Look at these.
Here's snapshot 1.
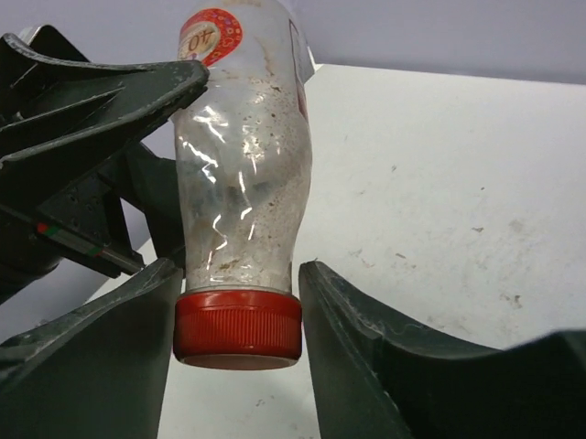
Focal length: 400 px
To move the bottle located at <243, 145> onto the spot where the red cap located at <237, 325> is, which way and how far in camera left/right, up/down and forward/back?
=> left: 0 cm, down: 5 cm, back: 2 cm
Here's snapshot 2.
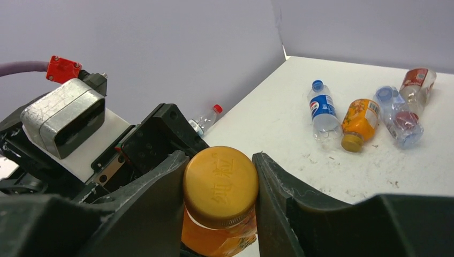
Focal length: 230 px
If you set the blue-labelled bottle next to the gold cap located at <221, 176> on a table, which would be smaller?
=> the gold cap
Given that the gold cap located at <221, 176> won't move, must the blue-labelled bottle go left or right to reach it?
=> left
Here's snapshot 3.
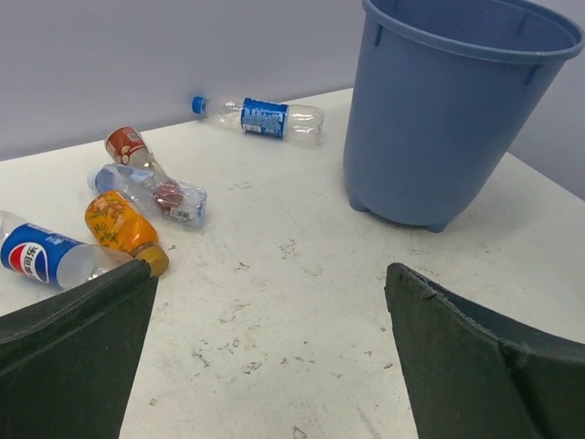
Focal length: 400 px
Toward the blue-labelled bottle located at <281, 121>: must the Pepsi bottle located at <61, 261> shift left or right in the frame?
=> right
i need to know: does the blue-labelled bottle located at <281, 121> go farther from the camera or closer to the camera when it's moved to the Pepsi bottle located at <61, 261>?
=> closer
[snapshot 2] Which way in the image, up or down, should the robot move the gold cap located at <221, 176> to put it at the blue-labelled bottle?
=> up
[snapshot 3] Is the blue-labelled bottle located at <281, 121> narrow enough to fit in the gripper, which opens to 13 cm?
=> yep
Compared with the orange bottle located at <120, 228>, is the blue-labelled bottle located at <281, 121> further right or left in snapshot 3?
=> right
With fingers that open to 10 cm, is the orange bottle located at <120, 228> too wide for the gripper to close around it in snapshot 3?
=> nope
